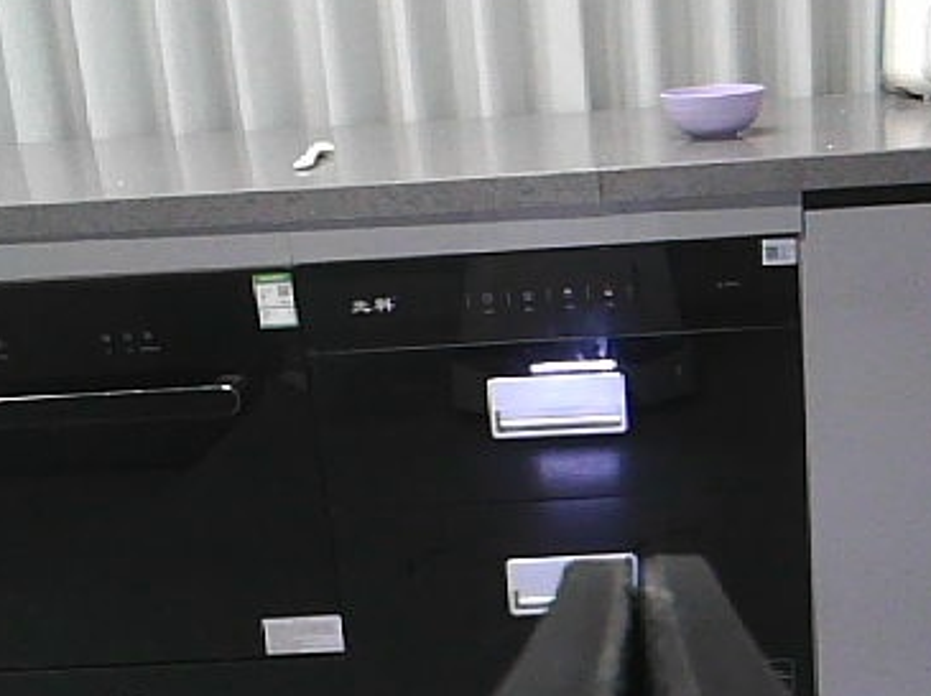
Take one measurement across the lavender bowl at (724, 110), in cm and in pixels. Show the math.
True size ≈ 11.8 cm
Edges: (664, 110), (761, 110)
Size in the image = 761 - 664 = 97 px
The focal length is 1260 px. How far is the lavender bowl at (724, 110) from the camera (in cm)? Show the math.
Distance = focal length * true size / size in the image = 1260 * 11.8 / 97 = 153.3 cm
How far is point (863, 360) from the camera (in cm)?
145.7
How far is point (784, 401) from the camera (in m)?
1.480
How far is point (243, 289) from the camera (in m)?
1.460
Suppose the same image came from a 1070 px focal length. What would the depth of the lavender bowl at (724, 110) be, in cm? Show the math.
Distance = focal length * true size / size in the image = 1070 * 11.8 / 97 = 130.2 cm
